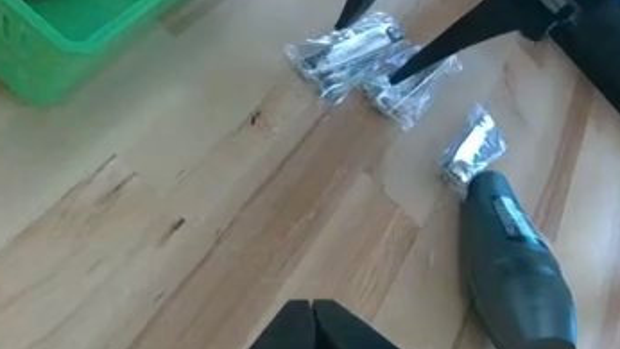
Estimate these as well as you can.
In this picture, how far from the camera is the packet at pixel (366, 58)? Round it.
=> Approx. 34 centimetres
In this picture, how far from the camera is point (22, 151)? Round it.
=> Approx. 20 centimetres
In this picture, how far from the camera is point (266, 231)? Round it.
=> Approx. 25 centimetres
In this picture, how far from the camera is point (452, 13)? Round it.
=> Approx. 44 centimetres
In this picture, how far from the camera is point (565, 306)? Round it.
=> Approx. 27 centimetres
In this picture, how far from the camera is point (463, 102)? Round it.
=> Approx. 39 centimetres
